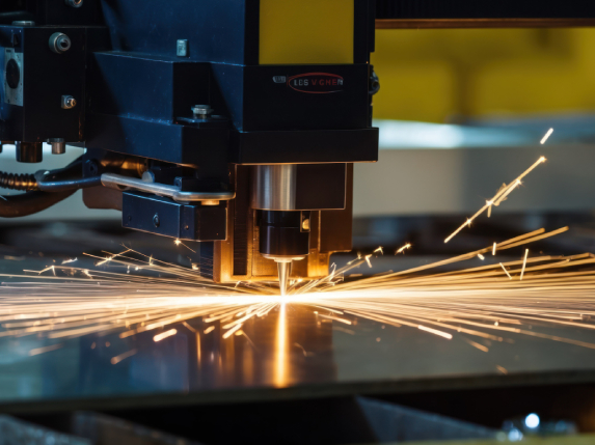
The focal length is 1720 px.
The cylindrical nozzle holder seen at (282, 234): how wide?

4 cm.

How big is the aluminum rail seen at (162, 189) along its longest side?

10 cm.

